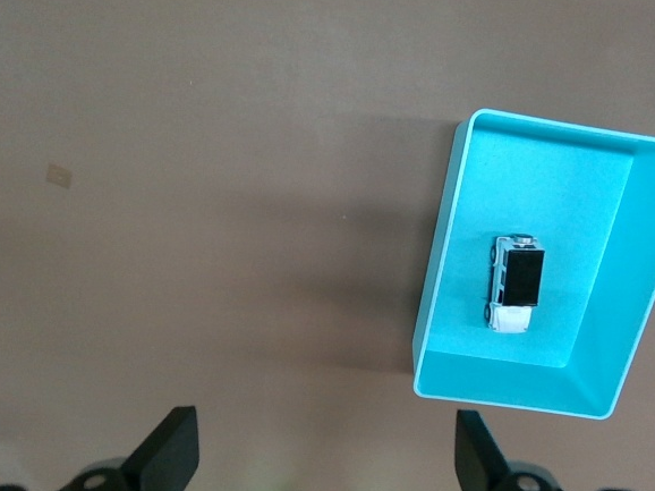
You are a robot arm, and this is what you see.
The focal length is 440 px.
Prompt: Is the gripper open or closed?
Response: The gripper is open.

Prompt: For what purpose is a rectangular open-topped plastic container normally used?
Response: Storing or carrying items.

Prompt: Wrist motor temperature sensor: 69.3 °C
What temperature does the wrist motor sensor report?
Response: 69.3 °C

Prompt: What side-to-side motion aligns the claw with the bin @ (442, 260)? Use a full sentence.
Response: The lateral offset of the bin @ (442, 260) from the gripper fingertips is 100mm to the right.

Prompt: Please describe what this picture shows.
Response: The picture shows a blue plastic bin holding a small white and black toy vehicle on a brownish-grey surface, with two dark gripper fingers visible at the bottom edge.

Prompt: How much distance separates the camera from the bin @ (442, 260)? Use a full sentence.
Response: In this image, the depth of the bin @ (442, 260) is roughly 458mm.

